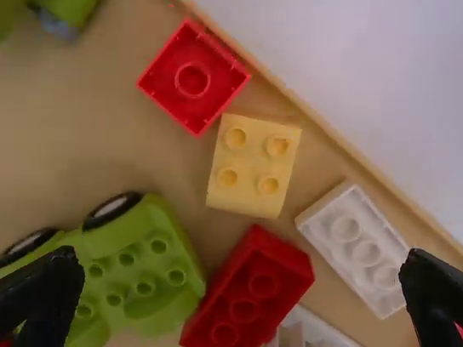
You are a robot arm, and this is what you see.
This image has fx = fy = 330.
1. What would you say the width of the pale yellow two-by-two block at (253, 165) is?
The pale yellow two-by-two block at (253, 165): about 3.2 cm.
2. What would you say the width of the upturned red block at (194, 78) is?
The upturned red block at (194, 78): about 3.1 cm.
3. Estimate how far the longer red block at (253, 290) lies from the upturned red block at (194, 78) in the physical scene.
Somewhere around 9.4 cm.
